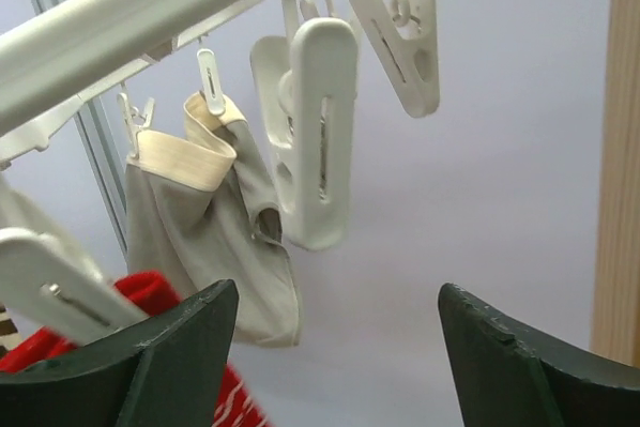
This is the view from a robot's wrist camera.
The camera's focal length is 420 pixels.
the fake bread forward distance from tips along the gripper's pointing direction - not in frame
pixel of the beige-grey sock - x=214, y=229
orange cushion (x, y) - not in view
